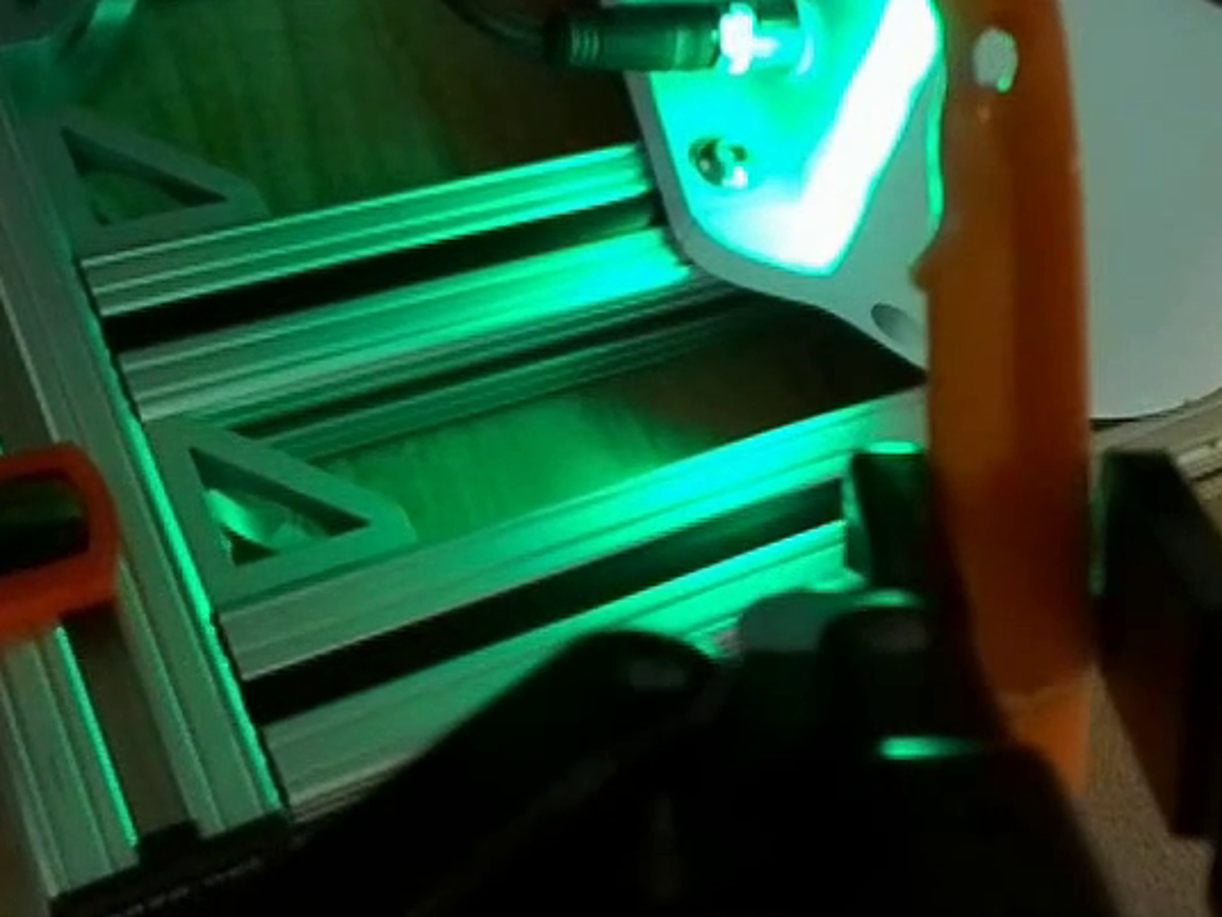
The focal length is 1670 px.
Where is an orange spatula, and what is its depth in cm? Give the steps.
Position in the image: (1008, 240)
Edges: (929, 365), (1086, 361)
Apparent size = sqrt((1086 - 929)^2 + (365 - 361)^2) = 157 px
Actual size ≈ 1.5 cm
Depth = focal length * actual size / apparent size = 1670 * 1.5 / 157 = 16.0 cm
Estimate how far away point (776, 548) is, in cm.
32.6
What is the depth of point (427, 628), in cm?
29.5
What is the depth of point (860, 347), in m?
0.400
